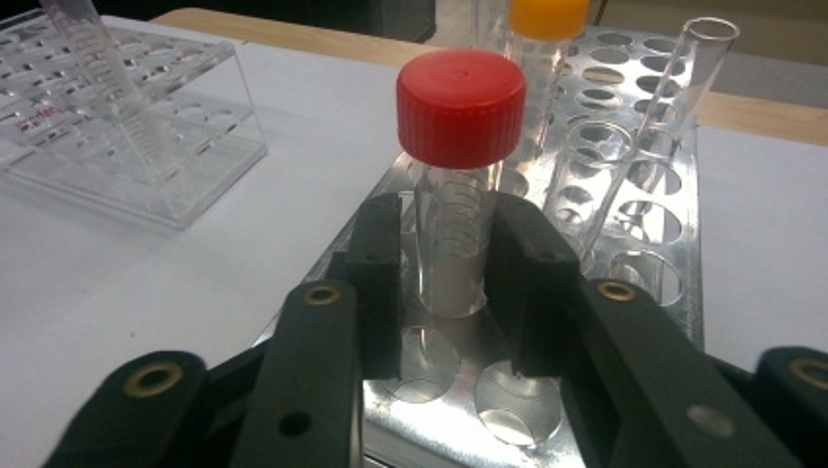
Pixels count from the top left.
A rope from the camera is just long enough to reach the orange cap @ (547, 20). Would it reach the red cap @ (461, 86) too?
yes
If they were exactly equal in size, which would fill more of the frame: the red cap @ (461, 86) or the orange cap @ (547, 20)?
the red cap
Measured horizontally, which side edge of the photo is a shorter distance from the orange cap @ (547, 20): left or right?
right
